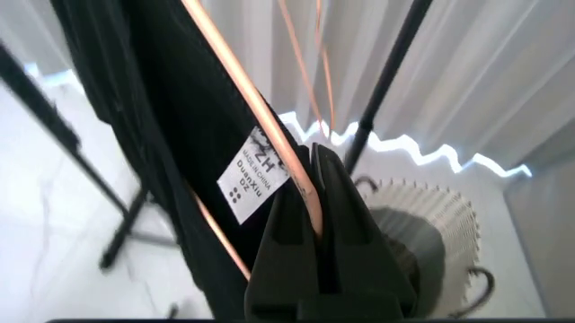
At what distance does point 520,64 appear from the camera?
942mm

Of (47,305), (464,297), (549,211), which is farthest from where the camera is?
(549,211)

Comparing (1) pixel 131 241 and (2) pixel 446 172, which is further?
(2) pixel 446 172

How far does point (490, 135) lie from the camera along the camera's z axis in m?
1.21

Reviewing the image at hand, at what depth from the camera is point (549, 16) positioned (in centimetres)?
81.6

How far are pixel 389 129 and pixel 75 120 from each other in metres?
1.45

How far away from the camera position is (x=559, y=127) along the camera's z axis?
3.624 ft

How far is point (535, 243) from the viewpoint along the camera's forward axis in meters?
1.17

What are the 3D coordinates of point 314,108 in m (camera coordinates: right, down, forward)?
(0.122, -0.237, 1.279)

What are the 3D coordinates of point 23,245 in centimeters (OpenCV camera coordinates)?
(-93.5, 29.6, 101.1)

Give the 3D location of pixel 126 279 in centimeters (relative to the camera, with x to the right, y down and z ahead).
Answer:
(-55.6, 40.6, 99.0)

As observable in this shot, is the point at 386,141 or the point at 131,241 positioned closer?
the point at 131,241

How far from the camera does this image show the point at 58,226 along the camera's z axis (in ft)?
3.48

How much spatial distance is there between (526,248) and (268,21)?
1368mm

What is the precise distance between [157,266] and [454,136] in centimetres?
130.8

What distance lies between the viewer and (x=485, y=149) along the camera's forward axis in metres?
1.28

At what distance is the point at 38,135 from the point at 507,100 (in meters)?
1.93

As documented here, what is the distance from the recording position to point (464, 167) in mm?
1381

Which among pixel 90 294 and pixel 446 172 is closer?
pixel 90 294

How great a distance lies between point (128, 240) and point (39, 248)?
0.30m

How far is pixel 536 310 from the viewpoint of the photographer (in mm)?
1061

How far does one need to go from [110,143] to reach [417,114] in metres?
1.34

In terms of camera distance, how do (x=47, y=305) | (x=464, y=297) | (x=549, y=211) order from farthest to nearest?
(x=549, y=211), (x=47, y=305), (x=464, y=297)
